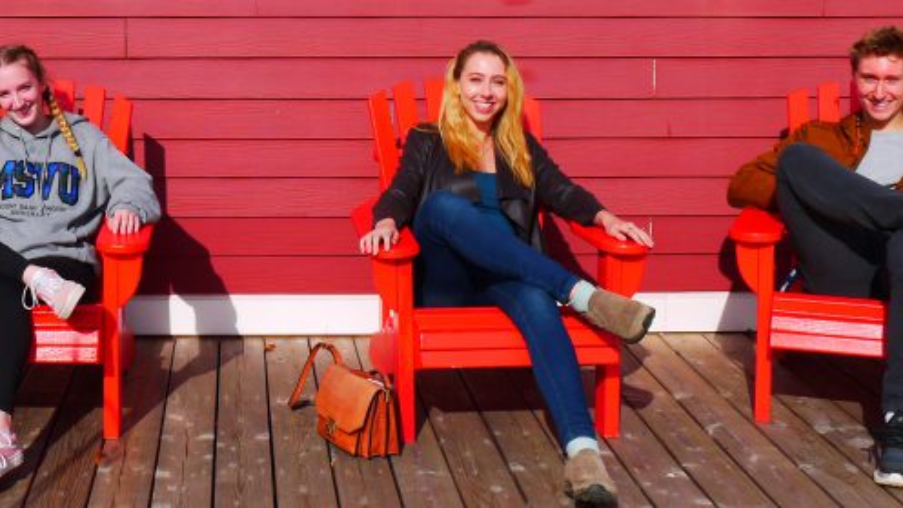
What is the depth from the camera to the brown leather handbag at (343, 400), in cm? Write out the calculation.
Edges: (296, 380), (401, 449)
Physical size parallel to the image plane ≈ 27.9 cm
Apparent size = √((401 − 296)² + (449 − 380)²) = 126 px
Focal length ≈ 1300 px
Distance = focal length × physical size ÷ apparent size = 1300 × 27.9 ÷ 126 = 287.9 cm
